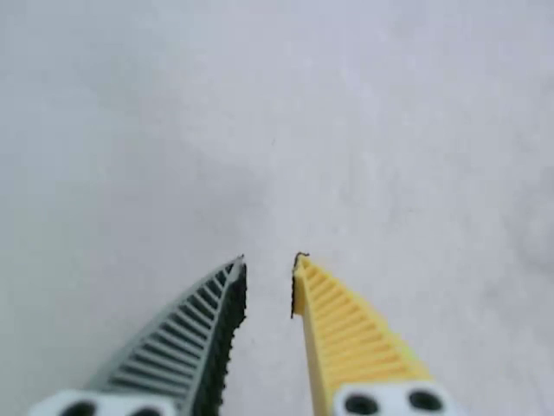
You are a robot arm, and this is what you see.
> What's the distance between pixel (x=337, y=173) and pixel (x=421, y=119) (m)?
0.047 m
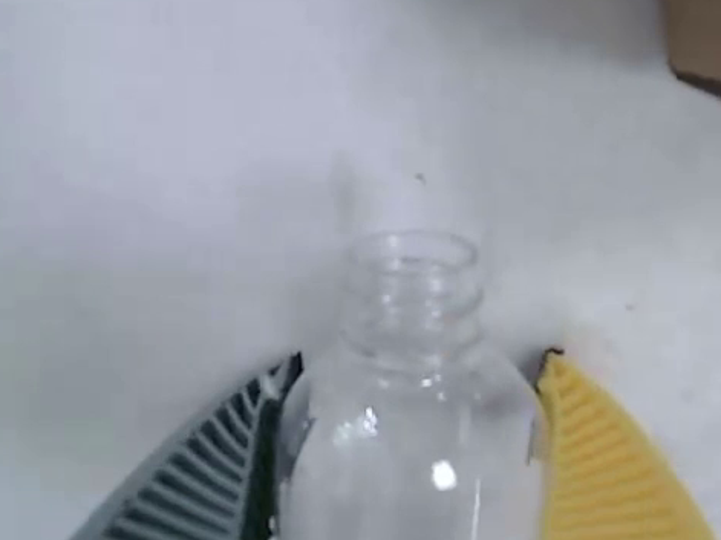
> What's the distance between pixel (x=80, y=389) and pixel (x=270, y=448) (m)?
0.038 m
